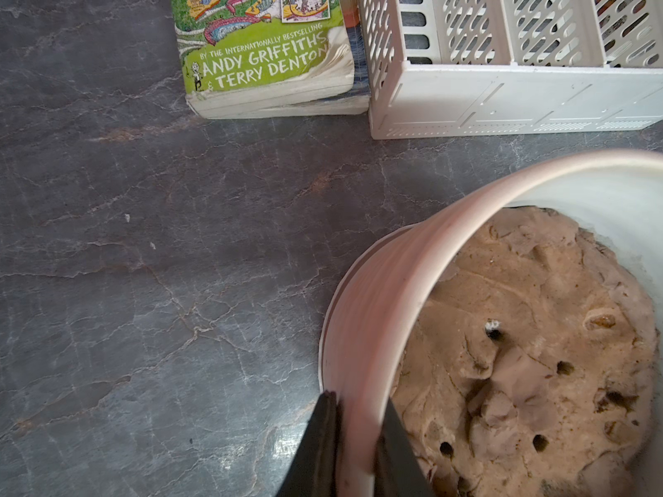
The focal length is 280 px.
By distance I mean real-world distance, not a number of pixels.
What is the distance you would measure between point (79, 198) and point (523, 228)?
0.309 m

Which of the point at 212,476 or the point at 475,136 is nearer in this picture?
the point at 212,476

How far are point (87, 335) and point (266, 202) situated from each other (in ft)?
0.534

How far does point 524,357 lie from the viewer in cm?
11.0

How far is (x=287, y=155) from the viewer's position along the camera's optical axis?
0.839 ft

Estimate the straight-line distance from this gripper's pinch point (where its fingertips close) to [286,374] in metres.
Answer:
0.154

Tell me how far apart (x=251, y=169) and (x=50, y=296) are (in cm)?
17.3

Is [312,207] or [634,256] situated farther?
[312,207]

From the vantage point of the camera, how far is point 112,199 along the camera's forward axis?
24.0 centimetres

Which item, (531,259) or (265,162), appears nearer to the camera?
(531,259)

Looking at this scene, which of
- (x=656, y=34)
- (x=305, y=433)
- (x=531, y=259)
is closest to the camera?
(x=305, y=433)

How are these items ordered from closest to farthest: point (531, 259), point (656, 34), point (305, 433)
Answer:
point (305, 433) → point (531, 259) → point (656, 34)

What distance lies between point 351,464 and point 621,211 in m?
0.142

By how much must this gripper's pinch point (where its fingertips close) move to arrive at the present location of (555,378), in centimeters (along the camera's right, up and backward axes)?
(8.7, -0.2, -1.6)

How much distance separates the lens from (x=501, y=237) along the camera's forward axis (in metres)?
0.120

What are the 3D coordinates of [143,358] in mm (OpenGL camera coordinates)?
(-143, -79, -228)

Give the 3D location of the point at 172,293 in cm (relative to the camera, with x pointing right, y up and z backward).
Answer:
(-12.6, -3.4, -23.5)

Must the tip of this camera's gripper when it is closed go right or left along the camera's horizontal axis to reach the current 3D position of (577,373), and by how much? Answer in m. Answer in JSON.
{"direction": "right", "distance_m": 0.099}

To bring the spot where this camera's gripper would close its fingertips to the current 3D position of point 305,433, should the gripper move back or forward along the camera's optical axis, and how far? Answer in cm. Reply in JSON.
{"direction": "back", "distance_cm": 1.8}

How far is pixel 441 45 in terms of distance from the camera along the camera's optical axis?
271 mm

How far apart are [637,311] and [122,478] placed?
0.337m

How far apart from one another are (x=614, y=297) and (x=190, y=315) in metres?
0.270

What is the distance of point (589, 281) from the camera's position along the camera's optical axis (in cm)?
11.8

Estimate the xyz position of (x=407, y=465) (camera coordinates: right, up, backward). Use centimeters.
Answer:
(1.8, -4.6, -6.2)

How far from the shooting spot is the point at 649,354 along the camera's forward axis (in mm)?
119

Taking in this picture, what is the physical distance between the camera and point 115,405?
8.79 inches

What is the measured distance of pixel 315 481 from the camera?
0.200 feet
